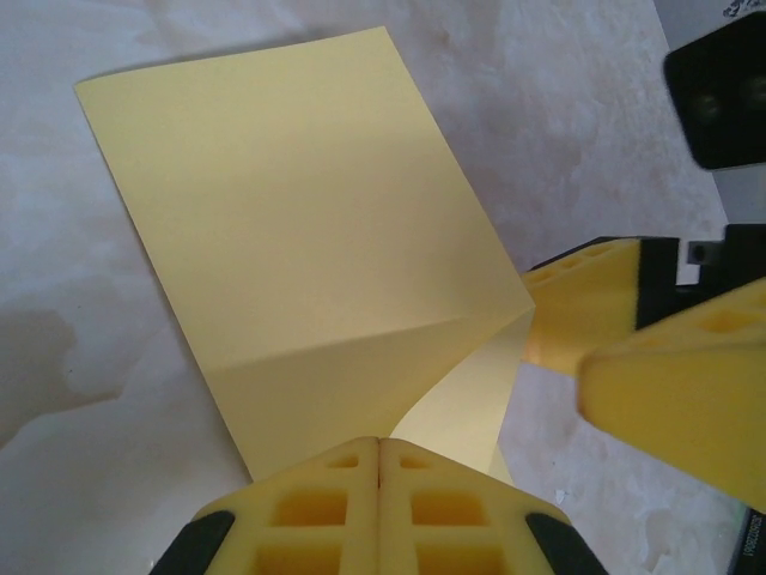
**Question:** Relative to the TCP, is the sheet at pixel <311, 216> off to the right? Answer yes or no.
**Answer:** No.

**Question:** What is the depth gap between the gripper fingertips and the sheet at pixel <311, 216>, along the approach direction only? Give it in inches.
**Answer:** About 2.9 inches.

